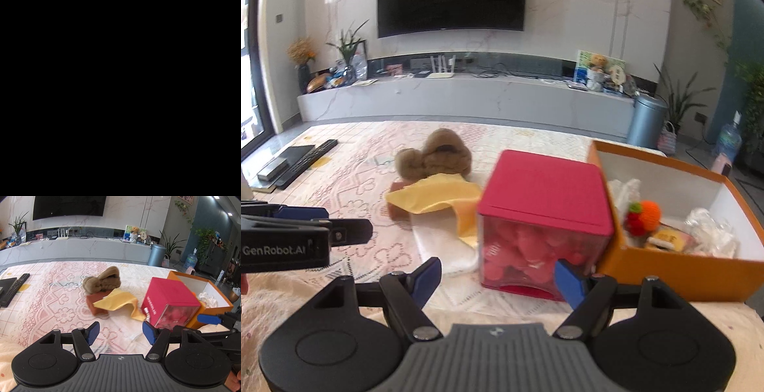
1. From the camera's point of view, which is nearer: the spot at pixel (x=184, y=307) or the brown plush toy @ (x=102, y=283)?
In this photo, of the spot at pixel (x=184, y=307) and the brown plush toy @ (x=102, y=283), the one closer to the camera is the spot at pixel (x=184, y=307).
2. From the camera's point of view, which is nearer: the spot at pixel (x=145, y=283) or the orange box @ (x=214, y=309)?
In this photo, of the spot at pixel (x=145, y=283) and the orange box @ (x=214, y=309), the one closer to the camera is the orange box @ (x=214, y=309).
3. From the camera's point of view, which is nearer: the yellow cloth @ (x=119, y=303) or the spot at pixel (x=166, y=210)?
In this photo, of the yellow cloth @ (x=119, y=303) and the spot at pixel (x=166, y=210), the one closer to the camera is the yellow cloth @ (x=119, y=303).
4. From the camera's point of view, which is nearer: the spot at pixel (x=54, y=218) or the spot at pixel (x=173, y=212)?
In this photo, of the spot at pixel (x=54, y=218) and the spot at pixel (x=173, y=212), the one closer to the camera is the spot at pixel (x=54, y=218).
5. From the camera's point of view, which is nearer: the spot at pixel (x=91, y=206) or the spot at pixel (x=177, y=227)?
In this photo, of the spot at pixel (x=91, y=206) and the spot at pixel (x=177, y=227), the one closer to the camera is the spot at pixel (x=91, y=206).
